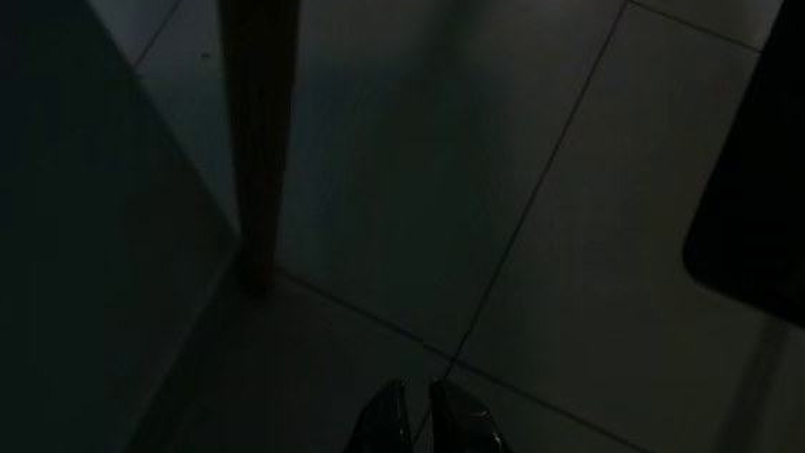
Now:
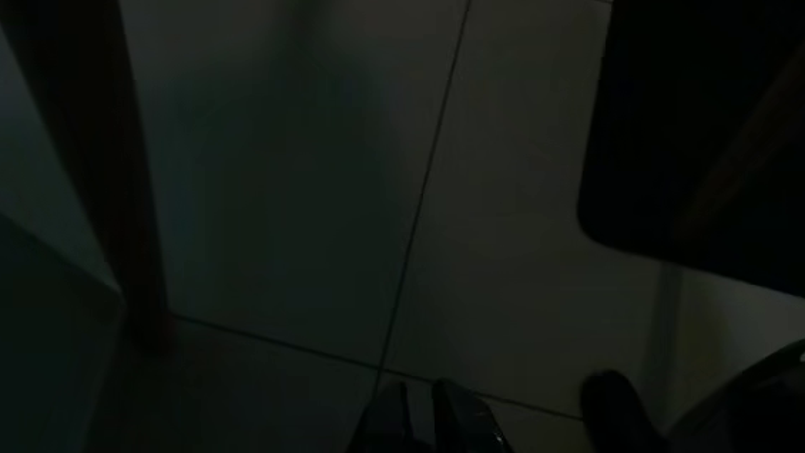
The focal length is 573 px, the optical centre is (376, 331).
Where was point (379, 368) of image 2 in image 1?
[453, 359]
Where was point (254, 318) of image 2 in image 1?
[349, 287]
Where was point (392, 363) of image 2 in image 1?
[466, 358]
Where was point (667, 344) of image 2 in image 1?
[752, 406]
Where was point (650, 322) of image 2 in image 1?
[738, 380]
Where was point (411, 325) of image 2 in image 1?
[492, 327]
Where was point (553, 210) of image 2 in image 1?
[658, 249]
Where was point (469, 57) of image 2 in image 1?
[605, 93]
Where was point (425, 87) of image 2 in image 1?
[555, 113]
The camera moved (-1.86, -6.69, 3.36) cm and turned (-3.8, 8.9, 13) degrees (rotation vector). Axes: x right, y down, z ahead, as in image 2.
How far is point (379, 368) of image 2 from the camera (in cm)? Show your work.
In image 1: (453, 359)
Lens distortion: small
Without the rotation = (453, 359) rotated by (3.8, -8.9, -13) degrees = (364, 313)
Shift in y = 313 - 368 = -55 px
Pixels from centre = 313 - 331 = -18 px
Depth = (focal length × move down - pixels from centre × move ahead) / shift = (573 × (-6.69) - (-18) × 3.36) / (-55) = (-3833.37 - (-60.48)) / (-55) = -3772.89 / (-55) = 68.6 cm
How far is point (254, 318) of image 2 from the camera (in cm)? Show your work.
In image 1: (349, 287)
Lens distortion: small
Without the rotation = (349, 287) rotated by (3.8, -8.9, -13) degrees = (245, 265)
Shift in y = 265 - 318 = -53 px
Pixels from centre = 265 - 331 = -66 px
Depth = (focal length × move down - pixels from centre × move ahead) / shift = (573 × (-6.69) - (-66) × 3.36) / (-53) = (-3833.37 - (-221.76)) / (-53) = -3611.61 / (-53) = 68.1 cm
